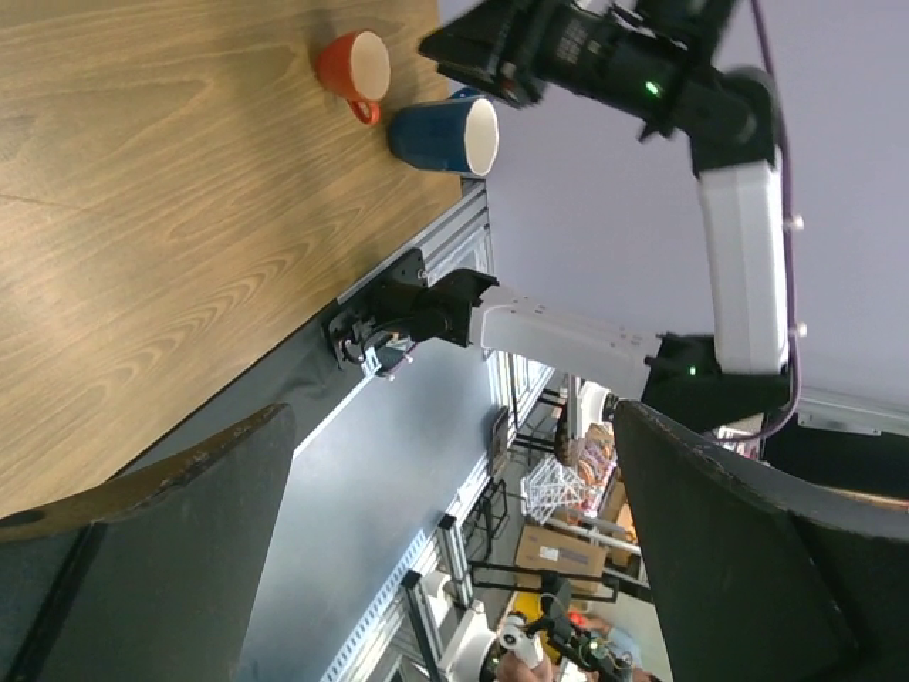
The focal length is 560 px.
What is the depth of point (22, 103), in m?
0.342
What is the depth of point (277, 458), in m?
0.135
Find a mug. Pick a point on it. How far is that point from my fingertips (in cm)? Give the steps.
Where the fingertips would meet: pixel (452, 411), depth: about 14.9 cm
Mug: pixel (449, 135), depth: about 61.2 cm
Forward = object depth - fingertip depth = 61.2 - 14.9 = 46.3 cm
Right of the fingertips: about -0.9 cm
Down from the fingertips: about -24.9 cm
Distance = sqrt(forward^2 + right^2 + down^2) = sqrt(46.3^2 + (-0.9)^2 + (-24.9)^2) = 52.6 cm
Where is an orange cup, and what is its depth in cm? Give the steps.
Pixel: (355, 64)
Edges: (342, 95), (385, 48)
Size in pixels = sqrt((385 - 342)^2 + (95 - 48)^2) = 64 px
Real size: about 6.4 cm
Distance = focal length * real size / size in pixels = 560 * 6.4 / 64 = 56.0 cm
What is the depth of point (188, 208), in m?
0.452
